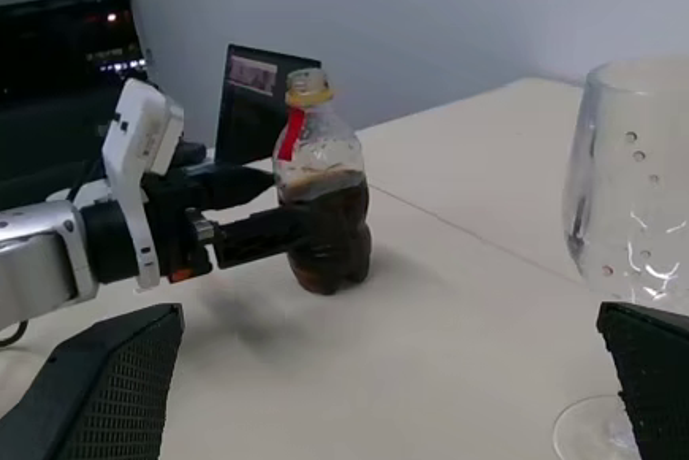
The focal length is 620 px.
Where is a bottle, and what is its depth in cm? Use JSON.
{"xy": [320, 153], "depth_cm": 39.6}
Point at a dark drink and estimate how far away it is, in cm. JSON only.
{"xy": [333, 259], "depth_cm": 43.2}
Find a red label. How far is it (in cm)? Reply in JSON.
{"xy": [295, 124], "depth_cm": 39.9}
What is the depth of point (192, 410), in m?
0.362
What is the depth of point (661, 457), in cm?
8.5
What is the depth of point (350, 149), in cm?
40.5
